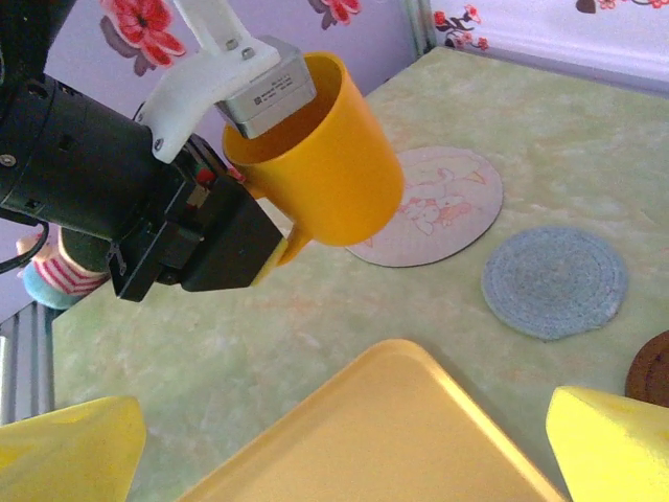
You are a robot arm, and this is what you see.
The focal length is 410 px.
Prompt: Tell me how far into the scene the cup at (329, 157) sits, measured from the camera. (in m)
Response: 0.206

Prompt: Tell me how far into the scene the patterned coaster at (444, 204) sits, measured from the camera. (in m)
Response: 0.424

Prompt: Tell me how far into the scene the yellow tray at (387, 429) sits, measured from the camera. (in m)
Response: 0.301

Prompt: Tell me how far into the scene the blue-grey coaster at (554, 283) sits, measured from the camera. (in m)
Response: 0.324

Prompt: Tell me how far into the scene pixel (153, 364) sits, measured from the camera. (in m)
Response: 0.432

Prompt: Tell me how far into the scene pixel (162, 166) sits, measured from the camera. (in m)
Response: 0.180

